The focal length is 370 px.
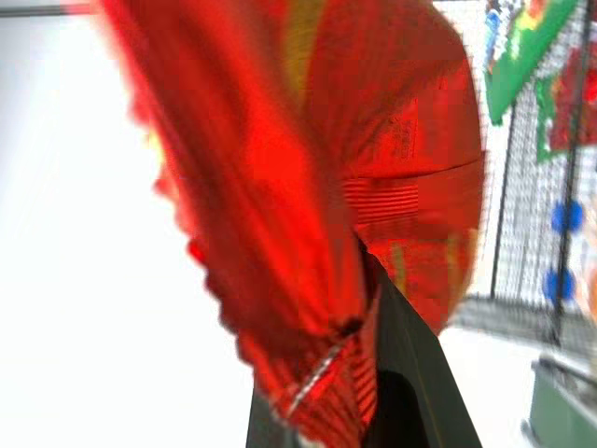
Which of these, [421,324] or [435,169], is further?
[435,169]

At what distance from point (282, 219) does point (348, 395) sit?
0.03 meters

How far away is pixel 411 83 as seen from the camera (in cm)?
10.9

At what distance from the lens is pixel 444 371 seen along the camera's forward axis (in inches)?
2.56

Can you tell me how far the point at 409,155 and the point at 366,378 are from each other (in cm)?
8.0

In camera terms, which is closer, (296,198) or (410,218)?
(296,198)

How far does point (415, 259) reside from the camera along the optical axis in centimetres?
11.6

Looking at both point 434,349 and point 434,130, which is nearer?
point 434,349

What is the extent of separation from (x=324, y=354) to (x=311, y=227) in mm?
23

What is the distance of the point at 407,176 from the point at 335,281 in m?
0.07

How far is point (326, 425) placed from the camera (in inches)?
2.38

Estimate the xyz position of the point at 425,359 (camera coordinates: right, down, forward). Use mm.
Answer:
(22, 24, 64)

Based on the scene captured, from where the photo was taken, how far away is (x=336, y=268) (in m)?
0.07

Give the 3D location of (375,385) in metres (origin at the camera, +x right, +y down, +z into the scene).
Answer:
(0.013, 0.027, 0.063)

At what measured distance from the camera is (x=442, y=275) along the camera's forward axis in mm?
118

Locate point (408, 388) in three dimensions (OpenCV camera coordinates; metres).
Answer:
(0.018, 0.027, 0.062)

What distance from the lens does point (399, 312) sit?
6.7 cm

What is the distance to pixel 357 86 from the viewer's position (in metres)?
0.10

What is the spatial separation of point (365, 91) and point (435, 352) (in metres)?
0.07

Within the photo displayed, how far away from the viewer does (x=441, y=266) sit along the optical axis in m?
0.12
